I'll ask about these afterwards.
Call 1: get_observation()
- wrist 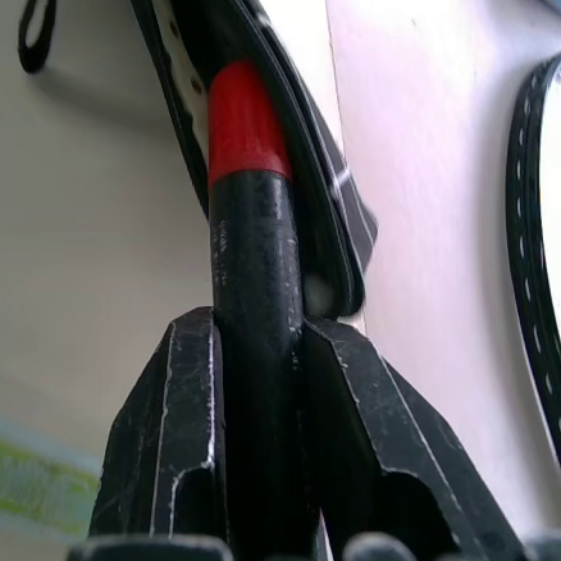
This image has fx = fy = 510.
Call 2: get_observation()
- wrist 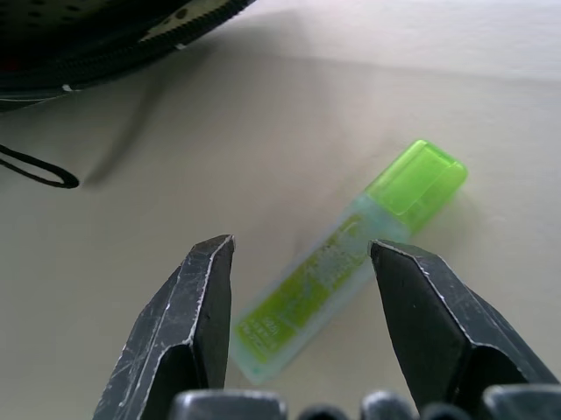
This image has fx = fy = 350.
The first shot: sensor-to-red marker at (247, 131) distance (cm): 11
